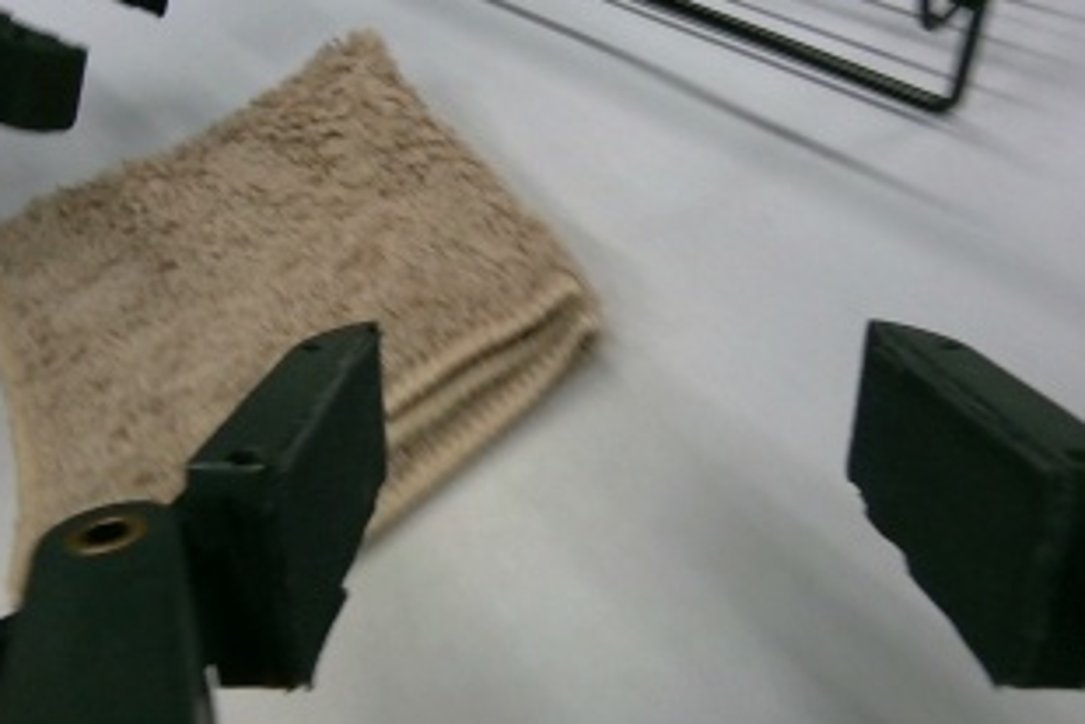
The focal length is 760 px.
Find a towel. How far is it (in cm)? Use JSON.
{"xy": [323, 215], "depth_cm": 19.5}
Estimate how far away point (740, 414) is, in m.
0.155
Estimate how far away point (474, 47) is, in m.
0.251
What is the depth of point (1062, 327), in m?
0.151
